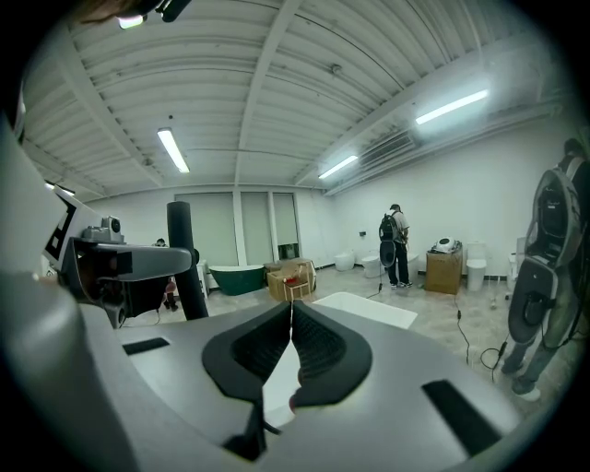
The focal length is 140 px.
Q1. Measure the straight-line distance from the point at (198,243) to the dark green tub at pixel (237,277). In centimetres, please. Return JSON.
A1. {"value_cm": 143}

Q2. Identify whichever of the point at (198,243) and the point at (247,141) lies farther from the camera. Return JSON.
A2. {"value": "point at (198,243)"}

Q3. which one is more distant the point at (250,187) or the dark green tub at pixel (237,277)
Return JSON.
A3. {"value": "point at (250,187)"}

